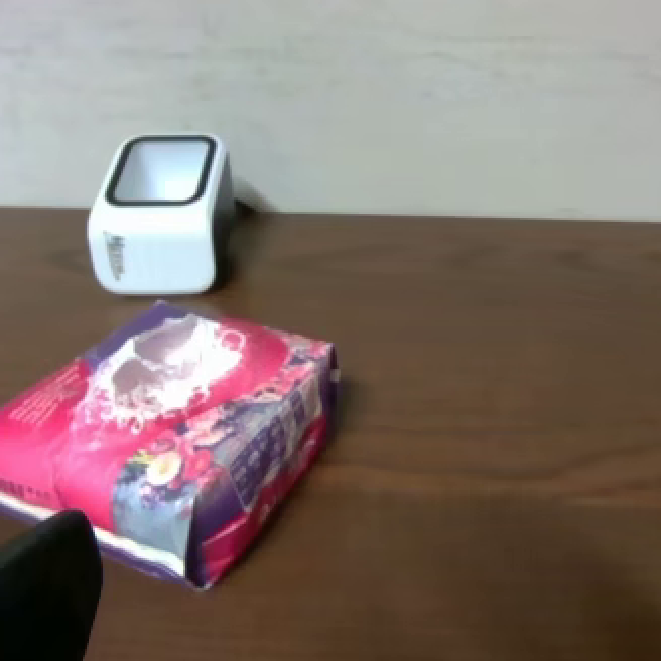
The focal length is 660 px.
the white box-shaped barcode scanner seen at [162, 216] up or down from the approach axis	down
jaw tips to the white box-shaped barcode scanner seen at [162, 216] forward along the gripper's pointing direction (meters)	0.368
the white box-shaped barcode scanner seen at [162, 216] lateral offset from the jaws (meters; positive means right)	-0.178
